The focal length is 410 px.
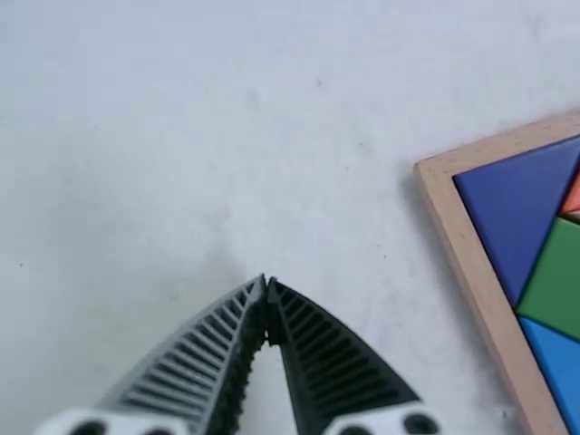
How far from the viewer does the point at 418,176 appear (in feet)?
0.469

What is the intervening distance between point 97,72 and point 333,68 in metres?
0.099

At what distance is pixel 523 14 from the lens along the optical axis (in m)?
0.153

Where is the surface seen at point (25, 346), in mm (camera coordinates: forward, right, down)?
(160, -99, 52)

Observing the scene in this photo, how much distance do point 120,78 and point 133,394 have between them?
0.429 ft

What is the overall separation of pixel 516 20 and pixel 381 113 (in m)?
0.060

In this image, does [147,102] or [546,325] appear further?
[147,102]

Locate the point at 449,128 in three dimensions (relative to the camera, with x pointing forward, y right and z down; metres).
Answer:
(0.150, 0.061, -0.030)

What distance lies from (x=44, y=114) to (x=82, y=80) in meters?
0.022

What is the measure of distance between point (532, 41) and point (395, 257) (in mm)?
94

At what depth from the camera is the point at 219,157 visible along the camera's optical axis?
16.1cm

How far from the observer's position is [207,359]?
3.89 inches

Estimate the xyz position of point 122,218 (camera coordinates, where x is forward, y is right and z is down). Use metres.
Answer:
(0.163, -0.062, 0.003)

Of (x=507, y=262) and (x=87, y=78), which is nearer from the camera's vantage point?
(x=507, y=262)

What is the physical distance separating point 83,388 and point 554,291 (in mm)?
166

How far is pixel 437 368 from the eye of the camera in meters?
0.138

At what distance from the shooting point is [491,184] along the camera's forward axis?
0.444ft

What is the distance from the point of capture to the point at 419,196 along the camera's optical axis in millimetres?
148

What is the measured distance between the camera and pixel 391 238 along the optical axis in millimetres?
147

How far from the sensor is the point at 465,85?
0.152 m
